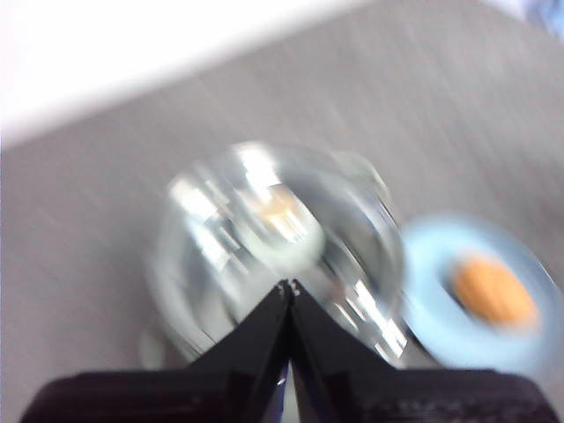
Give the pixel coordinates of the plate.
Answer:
(432, 291)

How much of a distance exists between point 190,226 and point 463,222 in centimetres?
38.4

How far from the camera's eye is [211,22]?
75.6cm

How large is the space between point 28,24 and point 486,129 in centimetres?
73.6

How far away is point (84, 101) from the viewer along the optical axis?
0.71 meters

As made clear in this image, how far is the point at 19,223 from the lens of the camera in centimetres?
57.8

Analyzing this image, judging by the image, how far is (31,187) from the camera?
620 millimetres

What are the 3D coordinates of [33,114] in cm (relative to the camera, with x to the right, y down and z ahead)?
(-42.6, -16.4, 67.3)

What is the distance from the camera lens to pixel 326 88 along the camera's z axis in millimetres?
761

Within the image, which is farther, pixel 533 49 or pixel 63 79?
pixel 533 49

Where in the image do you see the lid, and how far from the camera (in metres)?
(274, 238), 0.337 metres

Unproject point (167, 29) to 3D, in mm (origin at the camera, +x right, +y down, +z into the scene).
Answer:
(-214, -324, 713)

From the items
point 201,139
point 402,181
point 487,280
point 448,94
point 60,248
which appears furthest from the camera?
point 448,94

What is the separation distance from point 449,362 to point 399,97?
0.48 meters

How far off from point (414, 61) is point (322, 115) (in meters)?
0.25

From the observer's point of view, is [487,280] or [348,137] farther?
[348,137]

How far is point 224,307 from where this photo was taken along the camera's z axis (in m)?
0.44

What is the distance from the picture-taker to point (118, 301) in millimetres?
500

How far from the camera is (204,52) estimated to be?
793 mm
